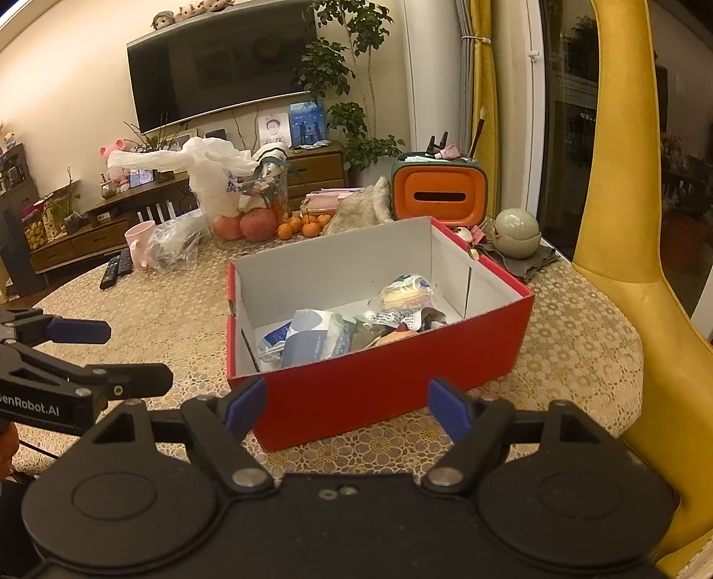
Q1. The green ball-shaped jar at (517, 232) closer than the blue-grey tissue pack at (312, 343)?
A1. no

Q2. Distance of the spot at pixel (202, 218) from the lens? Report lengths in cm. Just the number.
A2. 71.4

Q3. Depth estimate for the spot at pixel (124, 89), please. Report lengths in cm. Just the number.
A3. 145.4

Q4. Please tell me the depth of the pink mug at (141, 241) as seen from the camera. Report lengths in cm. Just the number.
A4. 62.7

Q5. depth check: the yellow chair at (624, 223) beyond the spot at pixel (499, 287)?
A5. yes

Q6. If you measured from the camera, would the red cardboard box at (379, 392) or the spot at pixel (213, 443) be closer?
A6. spot at pixel (213, 443)

